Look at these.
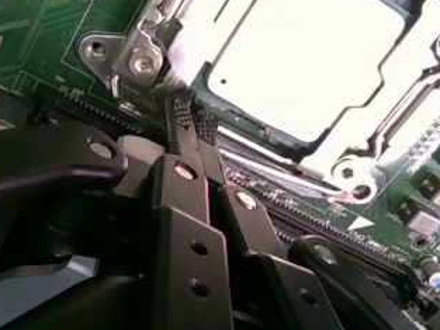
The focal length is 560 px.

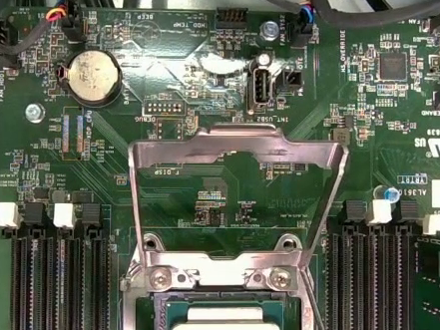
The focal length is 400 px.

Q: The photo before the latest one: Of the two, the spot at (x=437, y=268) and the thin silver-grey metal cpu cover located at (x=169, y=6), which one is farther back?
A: The spot at (x=437, y=268)
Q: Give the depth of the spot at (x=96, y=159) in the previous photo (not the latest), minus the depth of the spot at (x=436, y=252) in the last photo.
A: -3.8 cm
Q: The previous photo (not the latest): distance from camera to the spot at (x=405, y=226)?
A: 19.4 cm
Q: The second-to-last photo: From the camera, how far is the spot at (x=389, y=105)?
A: 16.6 cm
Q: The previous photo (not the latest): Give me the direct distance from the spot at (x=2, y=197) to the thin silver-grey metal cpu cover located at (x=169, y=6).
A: 7.4 cm
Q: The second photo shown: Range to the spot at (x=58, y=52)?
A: 15.7 cm
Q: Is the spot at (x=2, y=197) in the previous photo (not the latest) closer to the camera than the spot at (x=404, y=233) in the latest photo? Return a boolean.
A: True
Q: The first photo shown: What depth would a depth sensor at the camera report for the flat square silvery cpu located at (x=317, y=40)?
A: 15.0 cm
